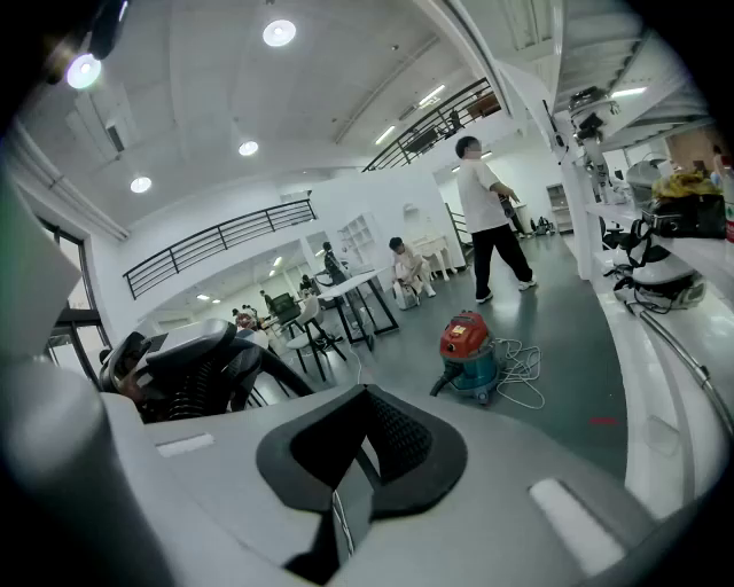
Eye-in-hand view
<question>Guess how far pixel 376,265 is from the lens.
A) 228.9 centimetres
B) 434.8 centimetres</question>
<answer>B</answer>
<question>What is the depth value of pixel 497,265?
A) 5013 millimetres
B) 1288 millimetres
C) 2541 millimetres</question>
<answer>C</answer>
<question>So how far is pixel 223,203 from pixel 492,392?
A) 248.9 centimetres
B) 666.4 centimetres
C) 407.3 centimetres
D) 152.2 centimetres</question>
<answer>B</answer>
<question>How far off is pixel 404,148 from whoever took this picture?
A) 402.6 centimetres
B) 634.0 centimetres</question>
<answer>A</answer>
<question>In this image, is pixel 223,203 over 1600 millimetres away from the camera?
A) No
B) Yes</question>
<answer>B</answer>
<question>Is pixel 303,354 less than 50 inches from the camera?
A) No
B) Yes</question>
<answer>A</answer>
